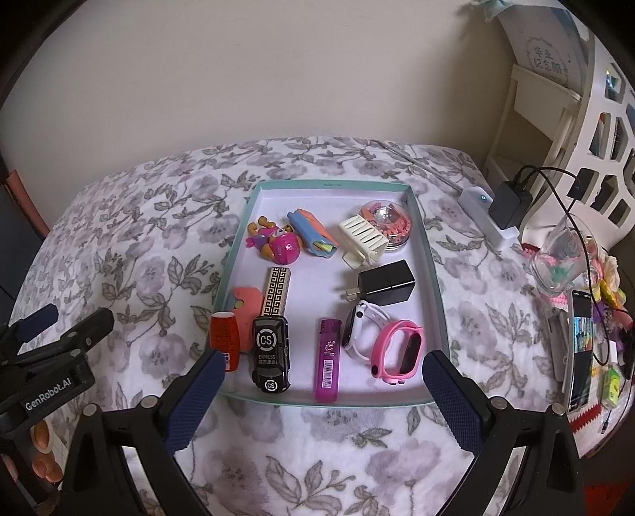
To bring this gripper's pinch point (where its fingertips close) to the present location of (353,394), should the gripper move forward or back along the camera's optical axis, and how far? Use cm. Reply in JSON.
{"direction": "forward", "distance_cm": 8.2}

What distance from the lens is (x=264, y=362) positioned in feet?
0.65

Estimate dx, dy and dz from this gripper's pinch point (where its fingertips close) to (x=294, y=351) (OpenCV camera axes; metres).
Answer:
(-0.028, 0.035, 0.107)

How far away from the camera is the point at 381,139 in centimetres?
49.6

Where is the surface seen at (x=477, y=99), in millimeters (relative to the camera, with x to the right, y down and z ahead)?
(362, -421, 364)

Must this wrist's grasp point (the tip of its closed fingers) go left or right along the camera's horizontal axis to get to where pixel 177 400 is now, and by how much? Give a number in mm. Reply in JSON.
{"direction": "left", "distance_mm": 49}

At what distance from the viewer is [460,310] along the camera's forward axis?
0.832 feet

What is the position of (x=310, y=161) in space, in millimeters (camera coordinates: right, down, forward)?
(-23, -224, 426)

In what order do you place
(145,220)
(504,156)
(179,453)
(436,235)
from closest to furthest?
(179,453), (436,235), (145,220), (504,156)

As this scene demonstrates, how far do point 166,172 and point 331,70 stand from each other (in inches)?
17.50

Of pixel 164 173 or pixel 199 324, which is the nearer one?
pixel 199 324

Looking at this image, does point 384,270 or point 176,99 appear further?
point 176,99

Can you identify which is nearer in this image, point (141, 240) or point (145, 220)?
point (141, 240)

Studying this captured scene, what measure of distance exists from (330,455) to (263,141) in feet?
1.93

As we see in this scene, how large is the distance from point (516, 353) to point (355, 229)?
25.0 cm

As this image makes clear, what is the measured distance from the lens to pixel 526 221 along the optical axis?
301 mm

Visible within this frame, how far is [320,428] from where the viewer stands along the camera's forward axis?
0.20m

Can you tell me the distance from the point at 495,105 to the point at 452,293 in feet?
1.70

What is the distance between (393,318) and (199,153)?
0.56 m

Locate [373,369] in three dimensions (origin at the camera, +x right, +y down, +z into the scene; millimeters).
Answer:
(45, 78, 201)

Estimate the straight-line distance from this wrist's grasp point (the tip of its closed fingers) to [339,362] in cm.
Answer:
11.0

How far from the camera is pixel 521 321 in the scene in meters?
0.24

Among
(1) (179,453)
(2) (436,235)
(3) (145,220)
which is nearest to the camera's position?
(1) (179,453)

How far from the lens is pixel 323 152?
0.45 metres

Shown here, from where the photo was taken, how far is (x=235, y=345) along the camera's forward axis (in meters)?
0.20

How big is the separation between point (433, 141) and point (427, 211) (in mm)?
290

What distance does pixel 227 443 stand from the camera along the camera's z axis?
18.5 centimetres
